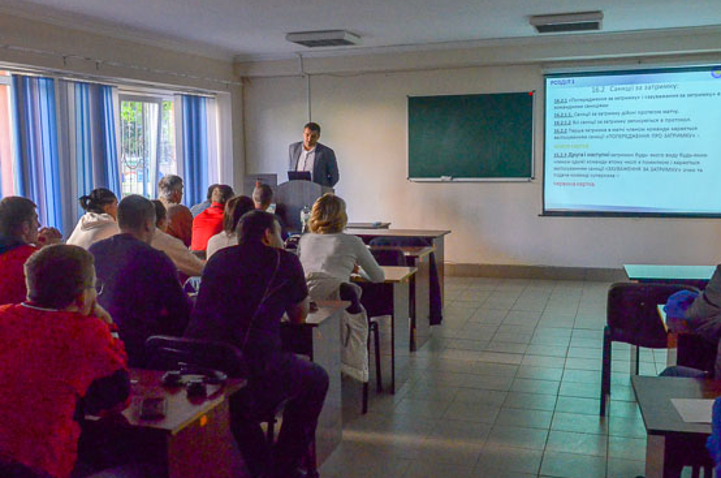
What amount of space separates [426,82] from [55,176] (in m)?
4.40

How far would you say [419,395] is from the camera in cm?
446

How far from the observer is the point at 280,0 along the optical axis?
5.94 meters

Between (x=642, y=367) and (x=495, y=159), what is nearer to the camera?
(x=642, y=367)

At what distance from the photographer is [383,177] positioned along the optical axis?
911cm

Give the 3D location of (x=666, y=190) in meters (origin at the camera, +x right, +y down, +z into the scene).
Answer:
(3.45, -0.54, 8.02)

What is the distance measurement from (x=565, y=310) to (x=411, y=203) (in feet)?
9.33

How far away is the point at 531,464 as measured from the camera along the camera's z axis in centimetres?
341

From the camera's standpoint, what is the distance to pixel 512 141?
8471 millimetres

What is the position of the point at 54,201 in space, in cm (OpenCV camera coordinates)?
(-294, -36, 684)

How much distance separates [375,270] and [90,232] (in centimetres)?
171

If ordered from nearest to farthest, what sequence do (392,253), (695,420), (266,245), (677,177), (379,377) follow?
(695,420)
(266,245)
(379,377)
(392,253)
(677,177)

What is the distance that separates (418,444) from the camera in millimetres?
3675

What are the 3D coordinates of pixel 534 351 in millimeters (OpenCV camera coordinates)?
(1323, 853, 5389)

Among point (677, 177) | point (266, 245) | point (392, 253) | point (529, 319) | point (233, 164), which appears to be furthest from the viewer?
point (233, 164)

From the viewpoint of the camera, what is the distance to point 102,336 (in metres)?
1.94

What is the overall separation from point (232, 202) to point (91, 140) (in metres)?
3.75

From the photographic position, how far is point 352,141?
30.1 feet

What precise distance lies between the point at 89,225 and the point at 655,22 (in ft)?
19.2

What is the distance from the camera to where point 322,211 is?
4.15 meters

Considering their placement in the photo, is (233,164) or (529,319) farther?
(233,164)

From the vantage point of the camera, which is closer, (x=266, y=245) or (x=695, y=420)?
(x=695, y=420)

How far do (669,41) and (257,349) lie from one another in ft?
21.8
